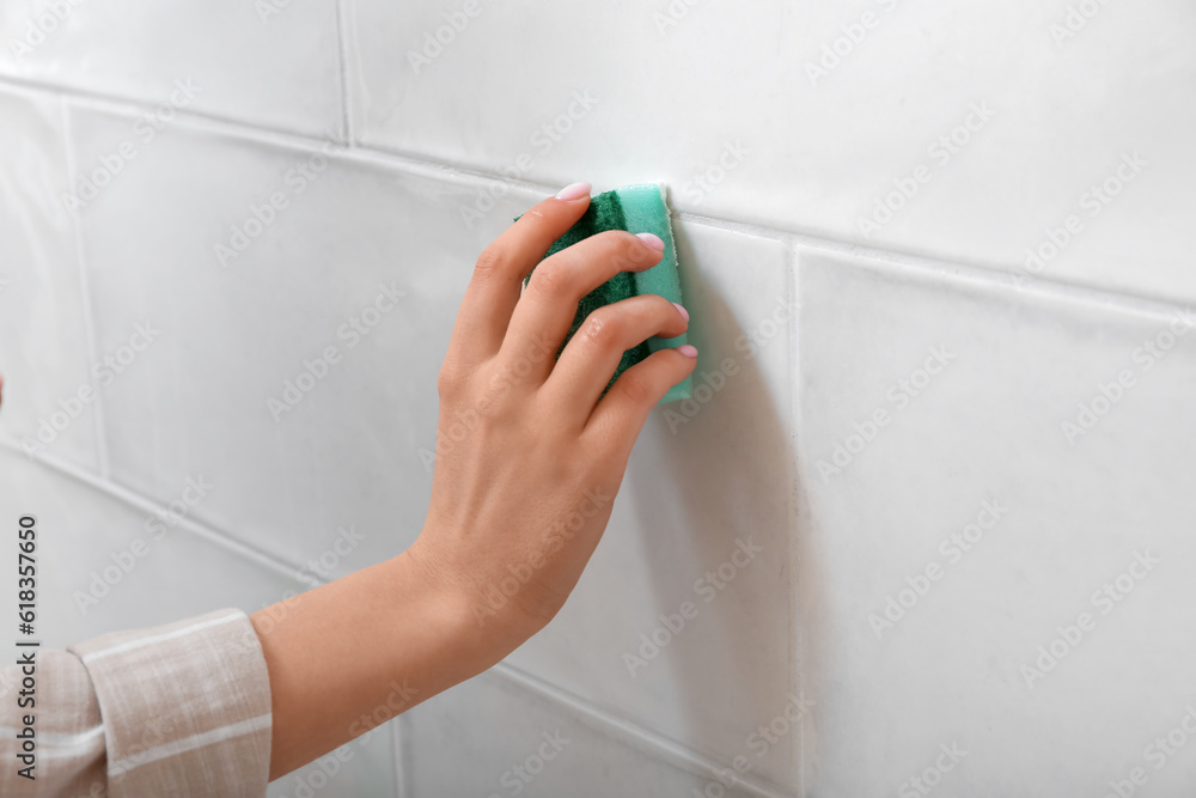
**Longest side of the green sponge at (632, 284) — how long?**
Approx. 0.085 metres.

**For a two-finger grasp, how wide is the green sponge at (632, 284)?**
Approx. 0.058 metres.

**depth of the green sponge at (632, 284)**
Approx. 0.679 metres.

